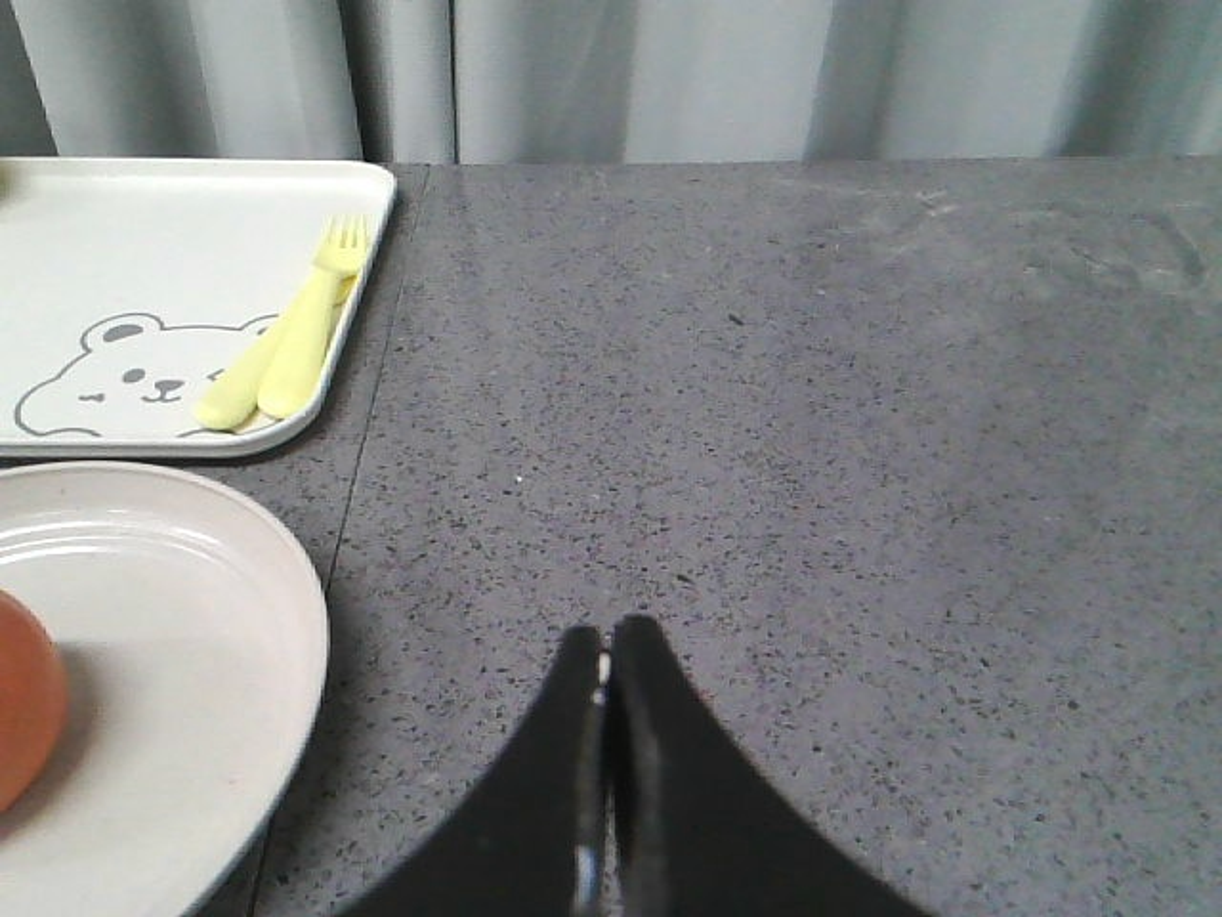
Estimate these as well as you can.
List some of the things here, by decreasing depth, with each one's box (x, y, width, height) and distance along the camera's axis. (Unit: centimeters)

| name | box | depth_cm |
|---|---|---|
| white bear tray | [0, 159, 395, 298] | 47.8 |
| yellow fork | [258, 218, 111, 200] | 40.6 |
| yellow spoon | [193, 279, 162, 151] | 39.8 |
| white plate | [0, 462, 327, 455] | 31.6 |

